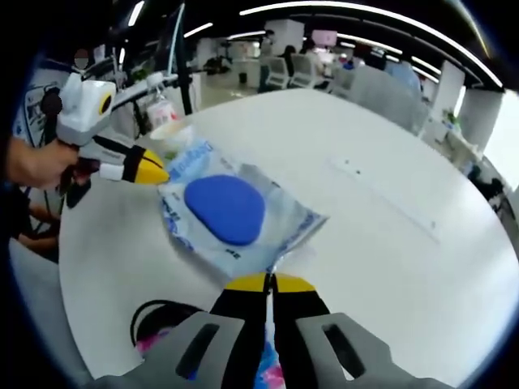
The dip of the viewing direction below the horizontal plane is 47 deg.
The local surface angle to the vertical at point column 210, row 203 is 88 deg.
